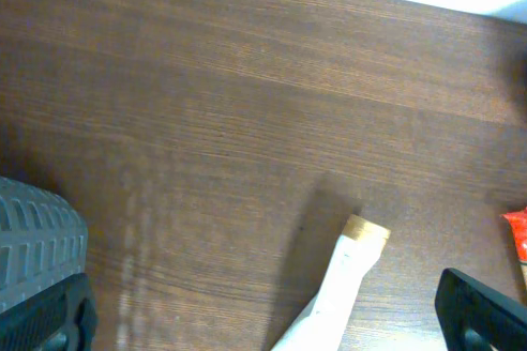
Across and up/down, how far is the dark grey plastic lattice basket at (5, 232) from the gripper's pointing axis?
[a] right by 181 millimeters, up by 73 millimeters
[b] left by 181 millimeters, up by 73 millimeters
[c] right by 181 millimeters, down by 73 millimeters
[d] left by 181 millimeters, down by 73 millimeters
d
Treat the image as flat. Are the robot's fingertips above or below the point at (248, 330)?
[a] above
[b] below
a
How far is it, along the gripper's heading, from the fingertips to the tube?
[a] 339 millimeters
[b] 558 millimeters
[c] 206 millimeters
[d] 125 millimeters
c
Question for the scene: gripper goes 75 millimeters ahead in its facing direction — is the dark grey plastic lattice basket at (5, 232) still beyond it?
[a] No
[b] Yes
b
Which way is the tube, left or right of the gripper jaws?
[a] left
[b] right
b
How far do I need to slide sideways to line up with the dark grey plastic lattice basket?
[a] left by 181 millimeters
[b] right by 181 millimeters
a
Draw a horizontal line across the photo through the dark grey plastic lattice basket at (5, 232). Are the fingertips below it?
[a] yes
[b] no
a
